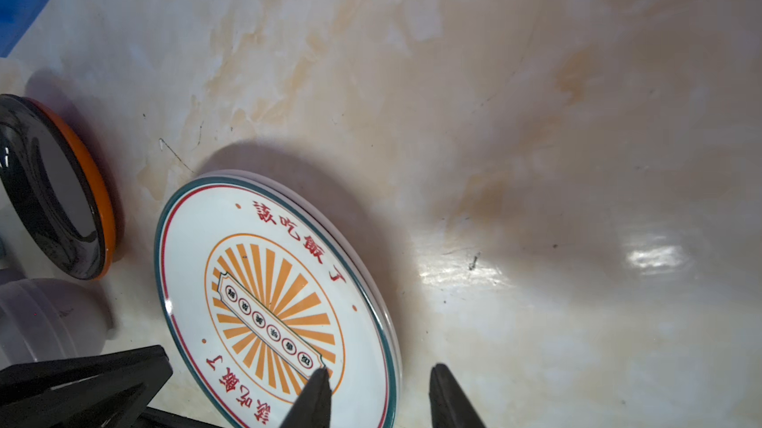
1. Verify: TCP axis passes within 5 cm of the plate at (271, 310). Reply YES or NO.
NO
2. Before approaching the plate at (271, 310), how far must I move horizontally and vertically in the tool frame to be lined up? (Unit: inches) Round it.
left: 3, down: 2
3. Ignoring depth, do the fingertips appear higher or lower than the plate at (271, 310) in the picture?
lower
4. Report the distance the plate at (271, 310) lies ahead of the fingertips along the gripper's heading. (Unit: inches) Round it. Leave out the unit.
3
